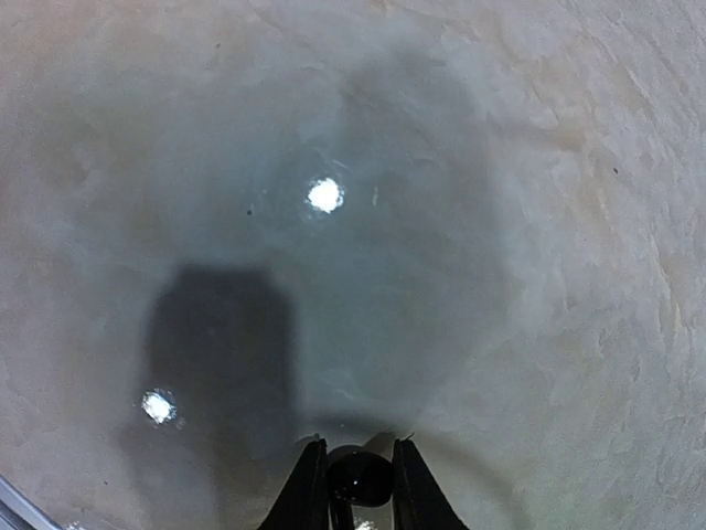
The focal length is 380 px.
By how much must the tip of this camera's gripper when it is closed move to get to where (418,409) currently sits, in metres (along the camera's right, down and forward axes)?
(0.017, -0.011, 0.009)

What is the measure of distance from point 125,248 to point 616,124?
180mm

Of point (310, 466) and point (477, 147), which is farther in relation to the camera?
point (477, 147)

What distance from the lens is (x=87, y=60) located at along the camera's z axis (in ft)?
0.273

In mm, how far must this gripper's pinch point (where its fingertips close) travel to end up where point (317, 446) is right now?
14

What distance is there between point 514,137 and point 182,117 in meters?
0.101

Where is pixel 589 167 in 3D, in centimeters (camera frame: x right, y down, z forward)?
(8.7, -3.5, 11.7)

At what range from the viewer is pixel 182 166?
90 mm

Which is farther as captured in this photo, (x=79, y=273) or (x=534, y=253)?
(x=534, y=253)

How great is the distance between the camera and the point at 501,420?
4.23 inches

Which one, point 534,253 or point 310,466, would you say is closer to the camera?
point 310,466

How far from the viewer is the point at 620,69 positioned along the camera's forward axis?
0.125 m

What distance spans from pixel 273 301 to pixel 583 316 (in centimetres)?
10.4

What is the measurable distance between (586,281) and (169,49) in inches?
6.09

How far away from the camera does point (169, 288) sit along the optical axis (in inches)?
3.50

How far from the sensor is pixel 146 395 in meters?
0.087

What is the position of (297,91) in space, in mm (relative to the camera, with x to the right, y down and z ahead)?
(-16, -48, 96)

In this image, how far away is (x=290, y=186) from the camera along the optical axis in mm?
96

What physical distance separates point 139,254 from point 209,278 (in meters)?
0.020

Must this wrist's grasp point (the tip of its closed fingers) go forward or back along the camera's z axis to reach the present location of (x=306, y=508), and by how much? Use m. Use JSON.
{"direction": "back", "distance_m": 0.031}

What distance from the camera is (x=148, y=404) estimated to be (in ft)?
0.284

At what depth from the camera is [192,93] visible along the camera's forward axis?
9.0 cm

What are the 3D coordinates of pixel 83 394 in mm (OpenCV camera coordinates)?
(-76, 37, 82)

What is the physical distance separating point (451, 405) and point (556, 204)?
74 millimetres

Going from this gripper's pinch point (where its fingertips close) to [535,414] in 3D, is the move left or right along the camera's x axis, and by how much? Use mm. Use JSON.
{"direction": "right", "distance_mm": 60}
